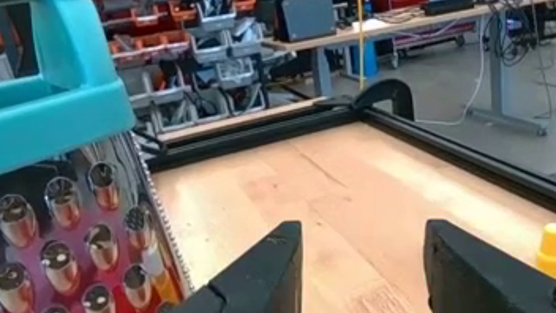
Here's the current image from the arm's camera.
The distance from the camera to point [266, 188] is 55.1 cm.
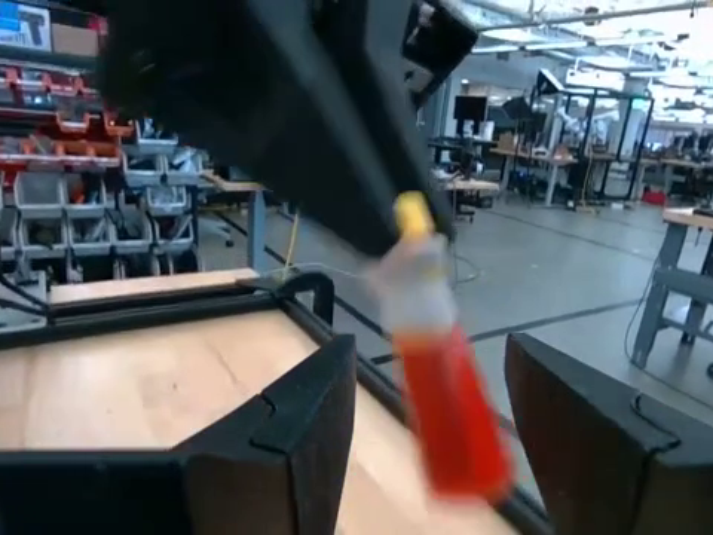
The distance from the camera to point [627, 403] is 6.8 cm.
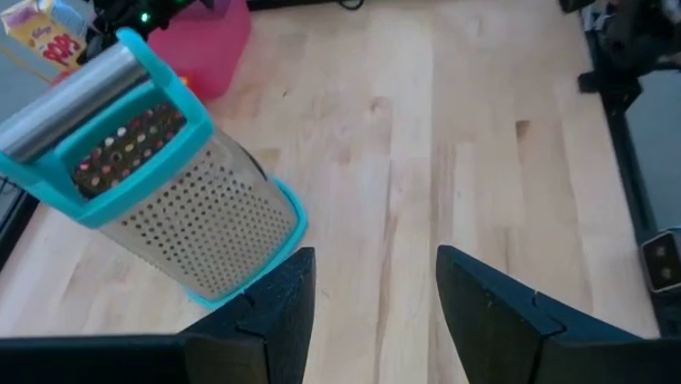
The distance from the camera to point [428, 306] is 33.8 cm.
